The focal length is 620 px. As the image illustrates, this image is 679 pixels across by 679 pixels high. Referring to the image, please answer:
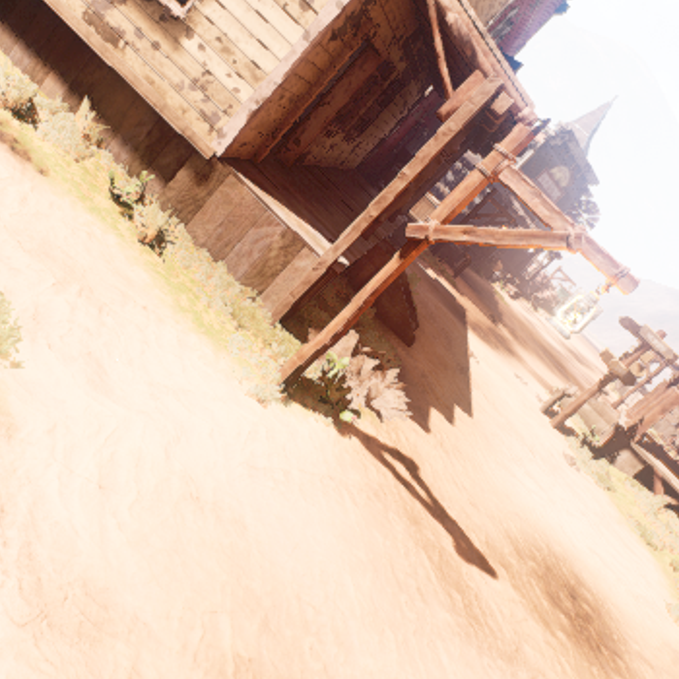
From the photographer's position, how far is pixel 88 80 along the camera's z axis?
7210 mm

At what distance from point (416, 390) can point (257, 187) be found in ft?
13.5

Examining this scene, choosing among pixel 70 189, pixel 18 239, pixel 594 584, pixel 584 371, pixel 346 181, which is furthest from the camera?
pixel 584 371

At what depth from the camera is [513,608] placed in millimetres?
6717

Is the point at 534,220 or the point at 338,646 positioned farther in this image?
the point at 534,220

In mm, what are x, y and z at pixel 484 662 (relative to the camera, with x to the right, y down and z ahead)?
(1203, 2679, 5553)

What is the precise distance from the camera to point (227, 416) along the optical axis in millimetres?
5261

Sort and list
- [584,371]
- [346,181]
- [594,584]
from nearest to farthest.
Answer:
[594,584], [346,181], [584,371]

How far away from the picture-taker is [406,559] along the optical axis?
229 inches

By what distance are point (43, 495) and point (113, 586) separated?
616 millimetres

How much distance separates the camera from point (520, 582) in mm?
7315

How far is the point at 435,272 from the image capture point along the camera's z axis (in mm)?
20831

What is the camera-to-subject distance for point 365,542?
18.1ft

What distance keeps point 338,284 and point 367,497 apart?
507cm

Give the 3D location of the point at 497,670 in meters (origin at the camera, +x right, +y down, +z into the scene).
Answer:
(1.33, 2.77, 5.62)

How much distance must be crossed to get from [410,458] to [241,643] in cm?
410

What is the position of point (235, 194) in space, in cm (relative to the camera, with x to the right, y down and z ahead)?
(-122, -172, 711)

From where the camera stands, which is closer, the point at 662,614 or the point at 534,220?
the point at 662,614

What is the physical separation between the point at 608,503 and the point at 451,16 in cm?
1107

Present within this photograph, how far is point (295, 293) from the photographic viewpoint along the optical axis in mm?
7139

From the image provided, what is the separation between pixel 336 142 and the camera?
1189 centimetres

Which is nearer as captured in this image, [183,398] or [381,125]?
[183,398]

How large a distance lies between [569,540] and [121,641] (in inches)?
323
